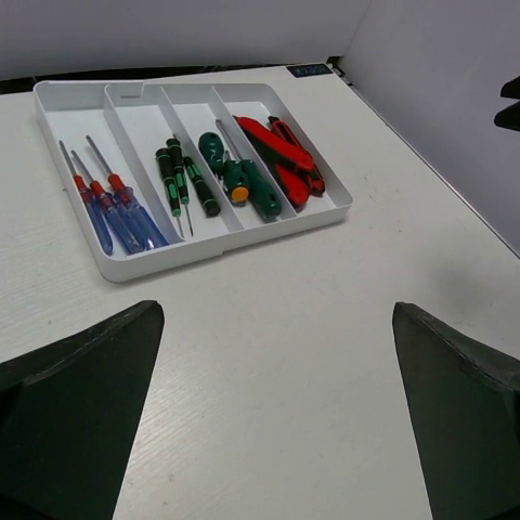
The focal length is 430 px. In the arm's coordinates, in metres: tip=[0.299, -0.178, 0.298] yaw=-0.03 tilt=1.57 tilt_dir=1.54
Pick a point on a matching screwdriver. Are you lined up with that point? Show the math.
Matching screwdriver: pixel (143, 226)
Going straight down, the gripper lands at: (164, 482)
Offset right in the picture ≈ -0.073 m
Offset up in the picture ≈ 0.245 m
Picture right, in the arm's axes = (cos(yaw), sin(yaw)) = (cos(-0.03), sin(-0.03)) = (1.000, -0.030)
Picture up, in the arm's axes = (-sin(yaw), cos(yaw)) = (0.030, 1.000)
Move = offset right × picture right + offset up × picture up = -0.073 × (1.000, -0.030) + 0.245 × (0.030, 1.000) = (-0.066, 0.247) m
Target = tip + move = (0.299, -0.178) + (-0.066, 0.247) = (0.233, 0.069) m
Length of the move = √((-0.066)² + 0.247²) = 0.256 m
Lined up (within 0.02 m)? 0.256 ≥ 0.02, so no
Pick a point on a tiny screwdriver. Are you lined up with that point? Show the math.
Tiny screwdriver: pixel (105, 199)
Going straight down, the gripper lands at: (164, 482)
Offset right in the picture ≈ -0.120 m
Offset up in the picture ≈ 0.270 m
Picture right, in the arm's axes = (cos(yaw), sin(yaw)) = (cos(-0.03), sin(-0.03)) = (1.000, -0.030)
Picture up, in the arm's axes = (-sin(yaw), cos(yaw)) = (0.030, 1.000)
Move = offset right × picture right + offset up × picture up = -0.120 × (1.000, -0.030) + 0.270 × (0.030, 1.000) = (-0.112, 0.274) m
Target = tip + move = (0.299, -0.178) + (-0.112, 0.274) = (0.187, 0.096) m
Length of the move = √((-0.112)² + 0.274²) = 0.296 m
Lined up (within 0.02 m)? 0.296 ≥ 0.02, so no
